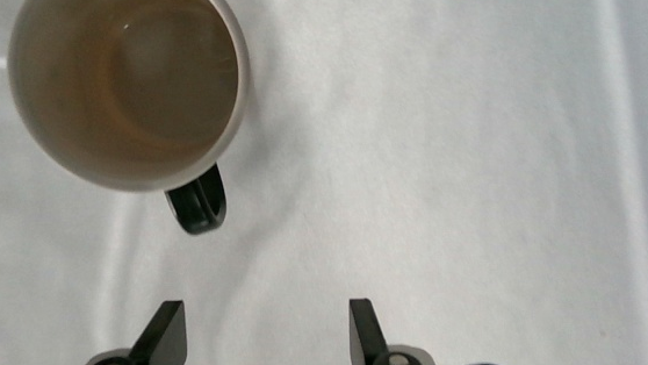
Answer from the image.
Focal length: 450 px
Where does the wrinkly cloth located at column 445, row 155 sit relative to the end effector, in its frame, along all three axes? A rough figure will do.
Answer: right by 102 millimetres / up by 46 millimetres / forward by 112 millimetres
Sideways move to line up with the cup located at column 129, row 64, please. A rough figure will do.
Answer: left by 82 millimetres
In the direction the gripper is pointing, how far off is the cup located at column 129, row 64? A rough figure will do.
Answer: about 99 millimetres
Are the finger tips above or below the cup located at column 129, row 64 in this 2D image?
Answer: below
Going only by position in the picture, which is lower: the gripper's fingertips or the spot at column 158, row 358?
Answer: the spot at column 158, row 358
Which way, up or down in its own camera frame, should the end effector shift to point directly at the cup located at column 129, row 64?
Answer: up
